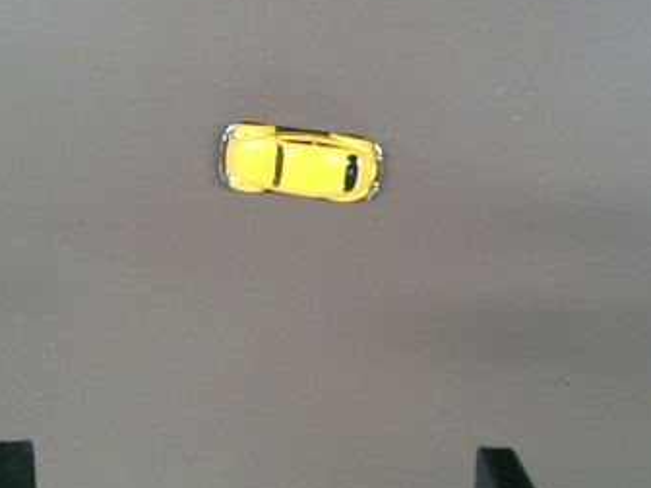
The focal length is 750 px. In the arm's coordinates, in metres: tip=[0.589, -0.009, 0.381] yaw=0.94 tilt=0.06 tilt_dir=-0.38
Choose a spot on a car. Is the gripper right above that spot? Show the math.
Car: pixel (299, 163)
Spot straight below the gripper: (282, 189)
Offset right in the image ≈ 0.012 m
Offset up in the image ≈ 0.017 m
Image right, in the arm's axes = (cos(yaw), sin(yaw)) = (cos(0.94), sin(0.94)) = (0.590, 0.808)
Image up, in the arm's axes = (-sin(yaw), cos(yaw)) = (-0.808, 0.590)
Move = offset right · image right + offset up · image up = 0.012 · (0.590, 0.808) + 0.017 · (-0.808, 0.590) = (-0.007, 0.020) m
New position = tip + move = (0.589, -0.009) + (-0.007, 0.020) = (0.582, 0.011) m
Distance to move = √((-0.007)² + 0.020²) = 0.021 m
Lined up (within 0.02 m)? 0.021 ≥ 0.02, so no
